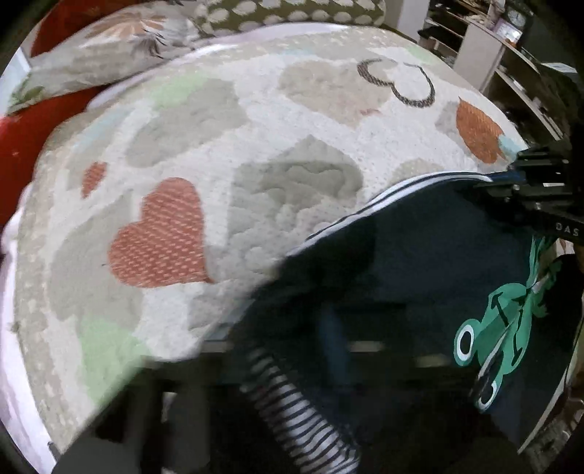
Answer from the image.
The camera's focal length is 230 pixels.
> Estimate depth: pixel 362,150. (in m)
0.157
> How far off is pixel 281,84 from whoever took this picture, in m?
0.189
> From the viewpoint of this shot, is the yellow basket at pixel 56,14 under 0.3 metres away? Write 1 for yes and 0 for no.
Not in the image
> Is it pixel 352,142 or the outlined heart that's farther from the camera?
outlined heart
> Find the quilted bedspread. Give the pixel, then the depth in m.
292,120, 0.169 metres
